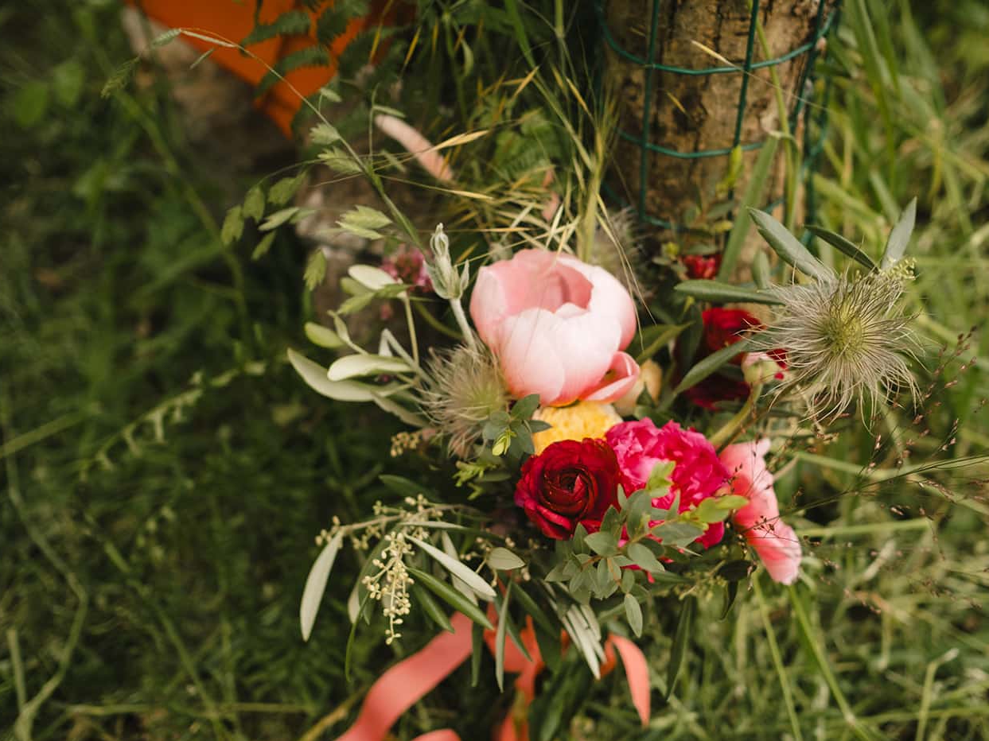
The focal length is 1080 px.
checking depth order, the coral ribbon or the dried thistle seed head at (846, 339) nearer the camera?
dried thistle seed head
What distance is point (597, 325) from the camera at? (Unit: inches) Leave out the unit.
18.1
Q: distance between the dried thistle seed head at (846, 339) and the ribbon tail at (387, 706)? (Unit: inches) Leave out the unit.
12.7
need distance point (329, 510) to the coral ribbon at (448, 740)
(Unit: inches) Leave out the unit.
6.8
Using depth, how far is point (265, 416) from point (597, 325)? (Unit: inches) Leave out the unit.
13.9
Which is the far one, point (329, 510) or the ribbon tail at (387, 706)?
point (329, 510)
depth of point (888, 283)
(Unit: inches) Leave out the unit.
17.4
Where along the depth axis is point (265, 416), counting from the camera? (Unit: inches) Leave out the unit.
29.0
